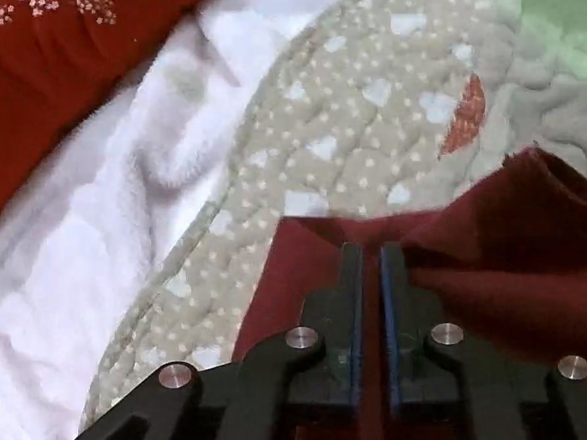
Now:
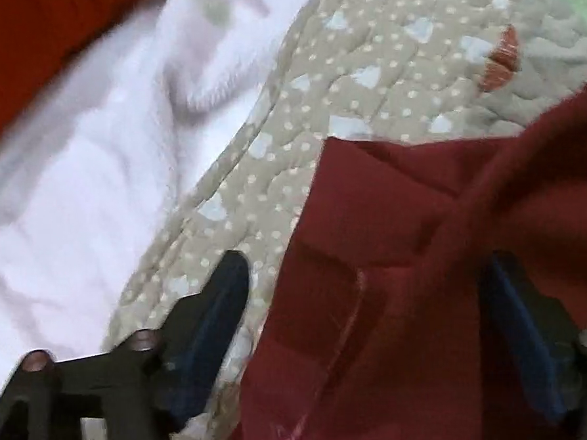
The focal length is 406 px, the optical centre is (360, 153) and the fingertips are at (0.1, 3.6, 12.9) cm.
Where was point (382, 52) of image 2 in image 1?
[338, 120]
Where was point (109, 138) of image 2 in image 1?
[94, 215]
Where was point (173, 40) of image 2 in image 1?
[142, 121]
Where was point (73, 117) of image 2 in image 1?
[67, 192]
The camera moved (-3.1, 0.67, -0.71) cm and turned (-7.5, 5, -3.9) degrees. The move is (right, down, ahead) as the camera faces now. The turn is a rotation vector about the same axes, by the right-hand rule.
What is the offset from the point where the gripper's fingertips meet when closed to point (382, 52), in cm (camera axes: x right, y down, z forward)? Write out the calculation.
In image 1: (338, 120)
Lens distortion: small
With the camera's turn undone = (338, 120) rotated by (7.5, -5, 3.9) degrees = (306, 62)
Disparity in x = 306 − 382 = -76 px
Pixels from centre = 306 − 360 = -54 px
Depth = (focal length × move right − pixels from centre × move ahead) ÷ disparity = (406 × (-3.1) − (-54) × (-0.71)) ÷ (-76) = (-1258.6 − 38.34) ÷ (-76) = -1296.94 ÷ (-76) = 17.1 cm
Right of the camera = (x − centre x) × depth ÷ focal length = (382 − 360) × 17.1 ÷ 406 = 0.9 cm
Down from the camera = (y − centre y) × depth ÷ focal length = (52 − 153) × 17.1 ÷ 406 = -4.3 cm
From the fingertips = (right, down, depth) − fingertips = (0.9, -4.3, 17.1) − (0.1, 3.6, 12.9) = (0.8, -7.9, 4.2) cm
If I closed now, would that point be between the fingertips? no
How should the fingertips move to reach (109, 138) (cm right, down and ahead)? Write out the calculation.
In image 1: (94, 215)
Lens distortion: too large to triangulate
Depth by eye ≈ 17.9 cm
Right of the camera ≈ -12.8 cm
Down from the camera ≈ -0.7 cm
From the fingertips = (right, down, depth) − fingertips = (-12.8, -0.7, 17.9) − (0.1, 3.6, 12.9) = (-12.9, -4.3, 5.0) cm
If I closed now, would that point be between the fingertips? no
